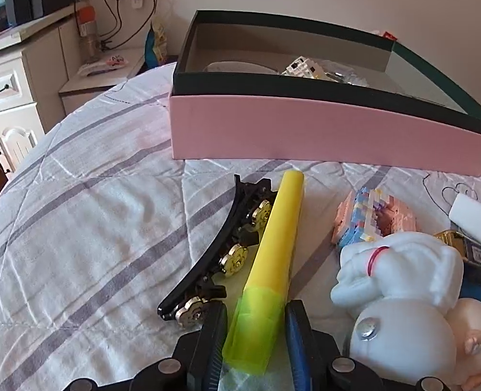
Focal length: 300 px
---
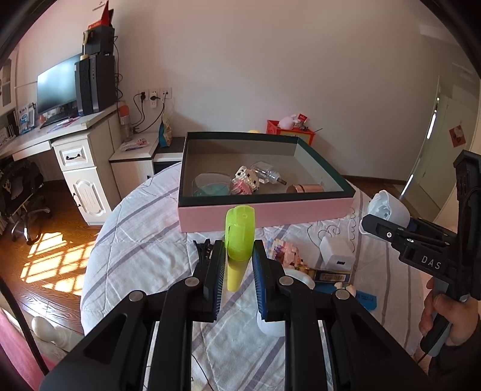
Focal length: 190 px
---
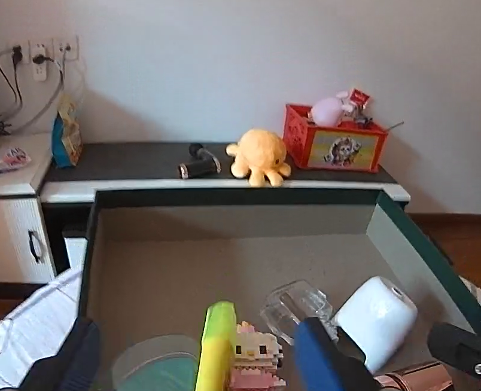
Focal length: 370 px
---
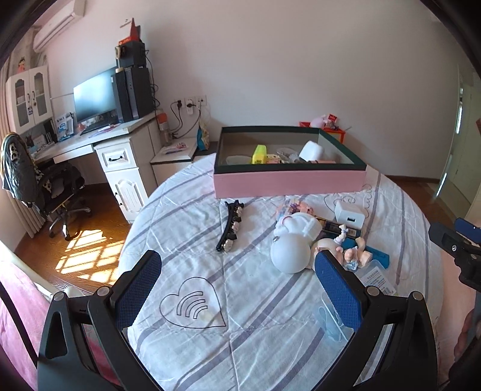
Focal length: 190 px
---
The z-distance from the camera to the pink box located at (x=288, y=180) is two hundred ninety-four millimetres.
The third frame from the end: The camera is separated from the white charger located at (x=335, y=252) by two hundred millimetres.
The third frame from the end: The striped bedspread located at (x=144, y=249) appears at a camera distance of two hundred ten millimetres.
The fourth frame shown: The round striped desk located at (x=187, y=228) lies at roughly two hundred fifty-one millimetres from the camera.
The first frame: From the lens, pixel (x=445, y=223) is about one hundred seventy millimetres away.
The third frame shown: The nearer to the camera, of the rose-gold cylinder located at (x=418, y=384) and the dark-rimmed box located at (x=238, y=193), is the rose-gold cylinder.
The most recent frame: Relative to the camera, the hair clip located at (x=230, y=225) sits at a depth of two hundred forty-three millimetres.
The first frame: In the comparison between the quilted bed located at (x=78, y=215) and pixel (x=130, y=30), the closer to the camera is the quilted bed located at (x=78, y=215).
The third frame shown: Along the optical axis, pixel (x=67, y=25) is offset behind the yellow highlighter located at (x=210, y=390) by eight hundred thirty-four millimetres.
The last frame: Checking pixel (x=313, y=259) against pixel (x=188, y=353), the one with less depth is pixel (x=188, y=353).
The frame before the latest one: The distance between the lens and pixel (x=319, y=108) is one thousand two hundred twenty-nine millimetres.
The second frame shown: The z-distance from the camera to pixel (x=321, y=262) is two hundred twenty-five millimetres.
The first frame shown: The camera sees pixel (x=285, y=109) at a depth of one hundred seventy-three millimetres.
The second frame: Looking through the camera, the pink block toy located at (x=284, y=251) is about two hundred fourteen millimetres away.
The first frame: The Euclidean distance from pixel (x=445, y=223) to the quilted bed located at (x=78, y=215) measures two hundred thirty-four millimetres.
